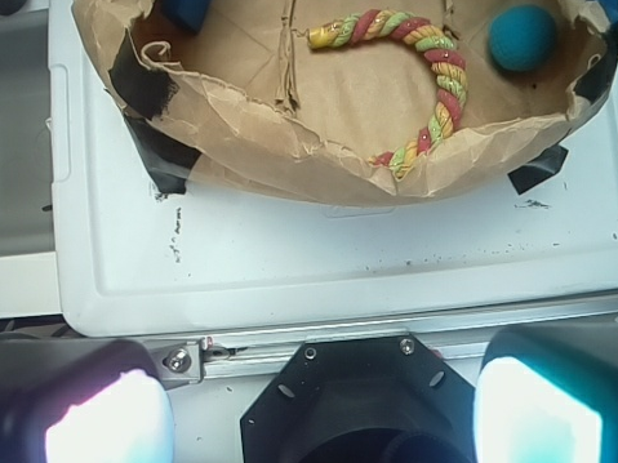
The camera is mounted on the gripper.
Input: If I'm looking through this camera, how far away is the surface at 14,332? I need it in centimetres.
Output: 28.3 centimetres
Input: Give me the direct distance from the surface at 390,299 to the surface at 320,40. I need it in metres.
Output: 0.169 metres
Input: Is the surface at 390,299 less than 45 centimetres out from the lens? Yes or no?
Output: yes
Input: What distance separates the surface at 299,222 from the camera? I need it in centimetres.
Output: 27.3 centimetres
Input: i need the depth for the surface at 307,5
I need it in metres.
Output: 0.275 metres
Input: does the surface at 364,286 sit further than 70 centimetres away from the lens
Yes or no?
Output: no
